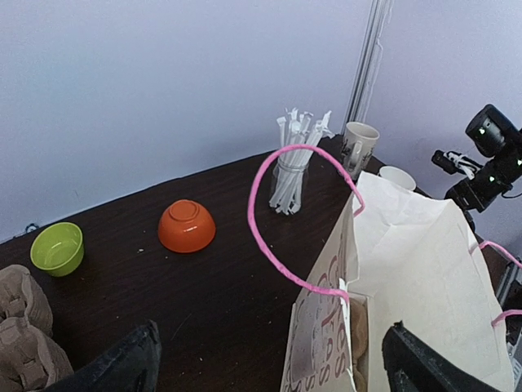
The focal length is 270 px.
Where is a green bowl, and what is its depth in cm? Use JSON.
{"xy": [57, 249], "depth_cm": 42.3}
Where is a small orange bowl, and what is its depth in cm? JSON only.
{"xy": [188, 226], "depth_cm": 47.8}
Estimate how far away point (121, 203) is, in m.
0.563
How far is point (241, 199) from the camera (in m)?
0.617
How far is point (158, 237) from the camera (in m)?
0.506
